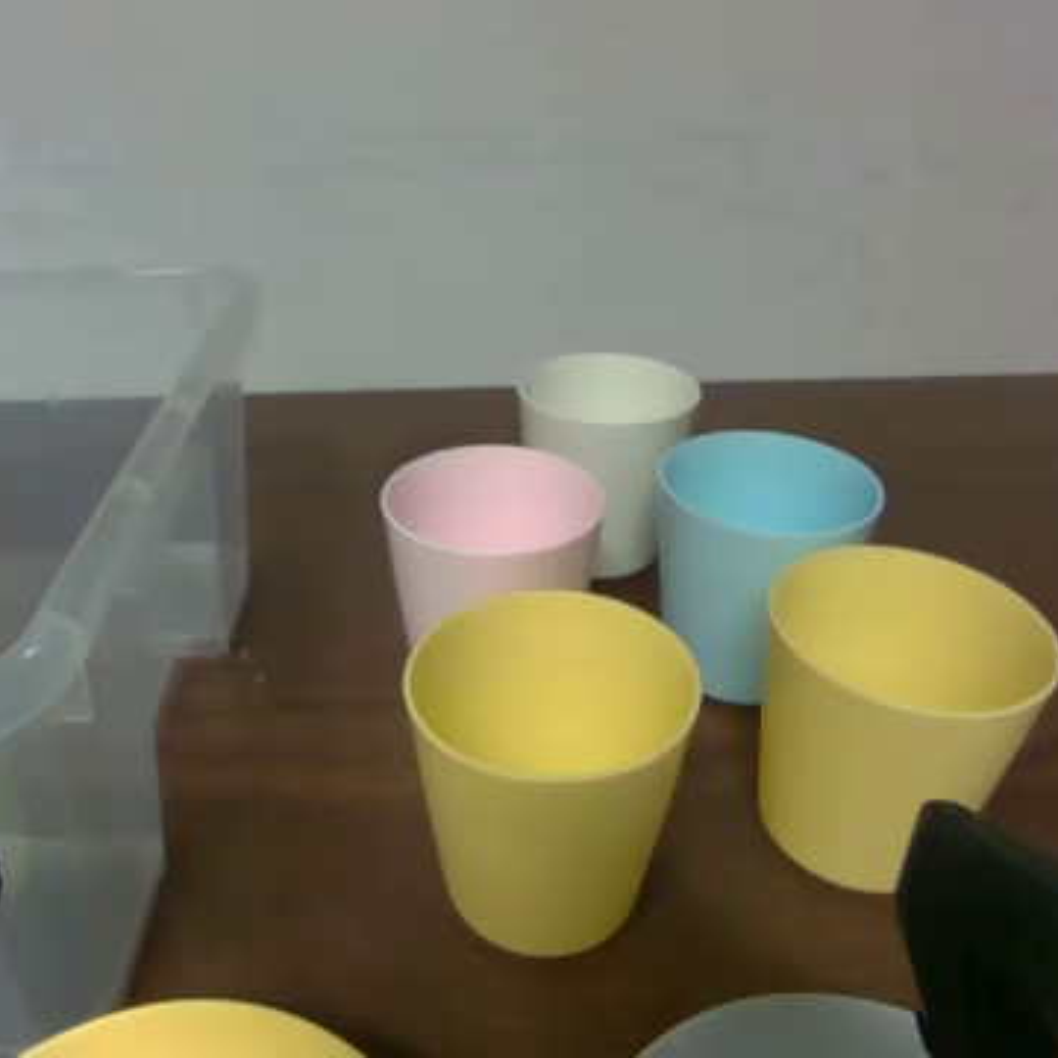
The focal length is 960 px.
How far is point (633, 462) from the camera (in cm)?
38.7
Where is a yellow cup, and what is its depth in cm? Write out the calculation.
Pixel: (548, 680)
Edges: (552, 592), (552, 953)
Span in the image = 953 − 592 = 361 px
Physical span ≈ 10.0 cm
Distance from the camera = focal length × physical span ÷ span in the image = 960 × 10.0 ÷ 361 = 26.6 cm
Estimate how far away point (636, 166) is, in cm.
53.8
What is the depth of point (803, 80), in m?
0.518
